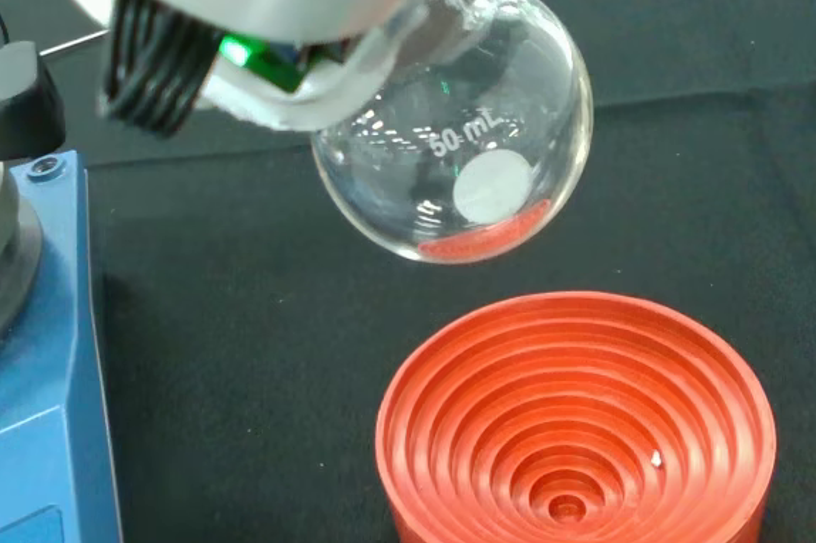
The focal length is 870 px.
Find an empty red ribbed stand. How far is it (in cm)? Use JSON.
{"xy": [576, 471], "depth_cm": 24.8}
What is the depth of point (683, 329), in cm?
22.8
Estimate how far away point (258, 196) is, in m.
0.400
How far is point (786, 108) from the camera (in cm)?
38.3
